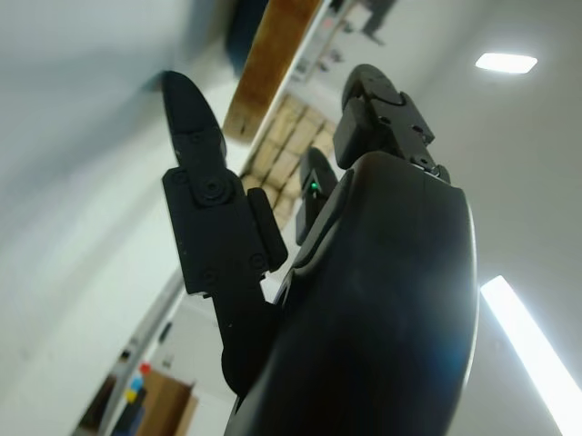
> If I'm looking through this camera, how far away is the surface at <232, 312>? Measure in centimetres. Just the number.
7.0
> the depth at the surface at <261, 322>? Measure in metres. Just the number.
0.070
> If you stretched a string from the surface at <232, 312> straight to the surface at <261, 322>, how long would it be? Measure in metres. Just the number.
0.008
